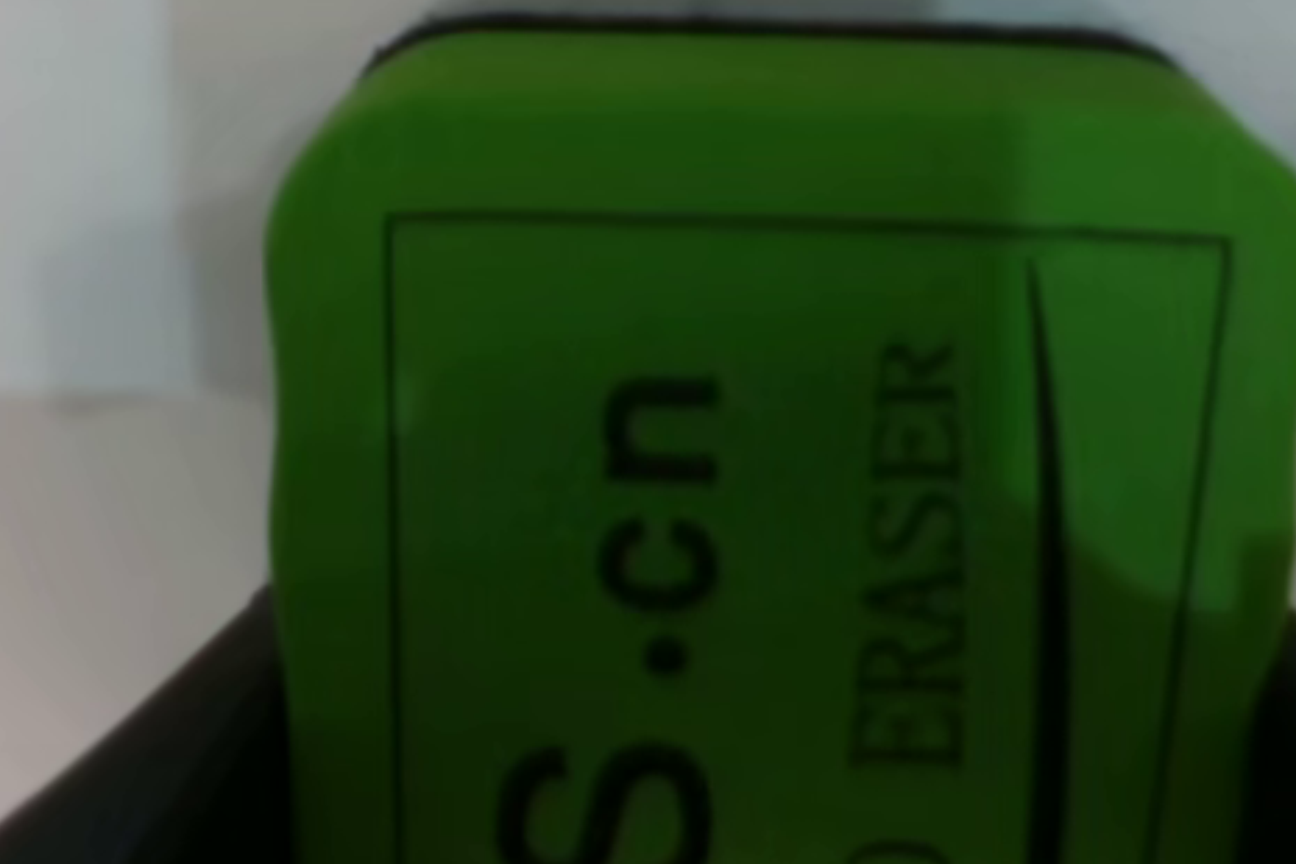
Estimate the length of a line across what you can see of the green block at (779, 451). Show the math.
True size ≈ 5.2 cm
Opposite edges: (280, 451), (1294, 451)
Size in the image = 1294 - 280 = 1014 px
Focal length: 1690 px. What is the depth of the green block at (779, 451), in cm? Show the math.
Depth = focal length * true size / size in the image = 1690 * 5.2 / 1014 = 8.7 cm
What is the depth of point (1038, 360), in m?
0.085
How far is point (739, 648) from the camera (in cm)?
8.9
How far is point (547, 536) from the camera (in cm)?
8.8
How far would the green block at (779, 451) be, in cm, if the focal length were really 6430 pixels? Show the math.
Depth = focal length * true size / size in the image = 6430 * 5.2 / 1014 = 33.0 cm
